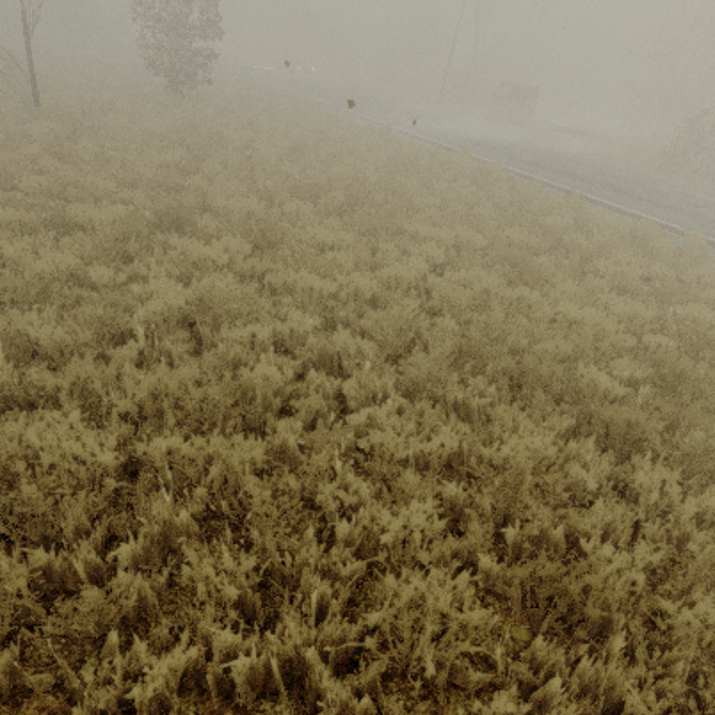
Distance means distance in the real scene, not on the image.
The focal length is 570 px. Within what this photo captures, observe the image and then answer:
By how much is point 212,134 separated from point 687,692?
16.8 meters

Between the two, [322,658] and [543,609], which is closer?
[322,658]

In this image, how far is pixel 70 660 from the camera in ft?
11.4

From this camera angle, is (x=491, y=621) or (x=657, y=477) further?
(x=657, y=477)

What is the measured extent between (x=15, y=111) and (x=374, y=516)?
18856 millimetres

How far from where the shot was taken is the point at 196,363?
19.1 ft

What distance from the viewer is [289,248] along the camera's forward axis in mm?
9485

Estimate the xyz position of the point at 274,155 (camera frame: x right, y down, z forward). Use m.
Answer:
(-2.11, -5.39, 15.48)

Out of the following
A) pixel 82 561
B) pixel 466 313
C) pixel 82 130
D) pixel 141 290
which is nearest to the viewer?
pixel 82 561

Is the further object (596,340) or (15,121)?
(15,121)

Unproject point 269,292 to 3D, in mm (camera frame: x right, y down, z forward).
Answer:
(-1167, -904, 8050)

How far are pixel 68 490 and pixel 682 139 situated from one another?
2693cm

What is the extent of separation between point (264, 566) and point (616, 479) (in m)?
3.11

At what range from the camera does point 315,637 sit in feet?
11.2

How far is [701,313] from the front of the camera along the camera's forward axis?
7.92 metres

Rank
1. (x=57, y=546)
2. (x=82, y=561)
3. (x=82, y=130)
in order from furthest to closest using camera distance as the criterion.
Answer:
(x=82, y=130) → (x=57, y=546) → (x=82, y=561)

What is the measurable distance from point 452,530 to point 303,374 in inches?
105

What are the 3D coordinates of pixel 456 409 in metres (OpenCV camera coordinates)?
(1.06, 0.55, 5.92)

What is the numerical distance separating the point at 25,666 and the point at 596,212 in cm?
1342

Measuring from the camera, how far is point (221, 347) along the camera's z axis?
612 cm

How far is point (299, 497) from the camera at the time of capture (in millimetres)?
4530

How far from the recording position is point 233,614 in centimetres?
342
